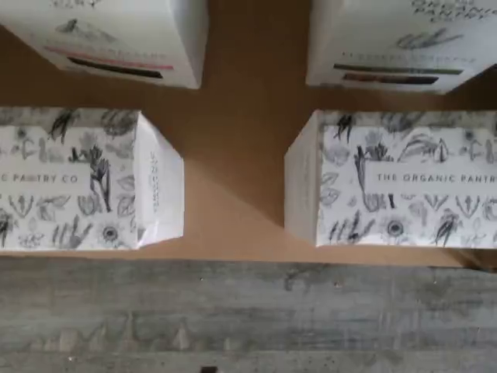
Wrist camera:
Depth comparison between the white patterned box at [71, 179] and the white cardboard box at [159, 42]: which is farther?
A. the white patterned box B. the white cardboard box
B. the white cardboard box
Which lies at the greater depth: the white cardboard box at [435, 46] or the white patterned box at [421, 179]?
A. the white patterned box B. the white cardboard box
B. the white cardboard box
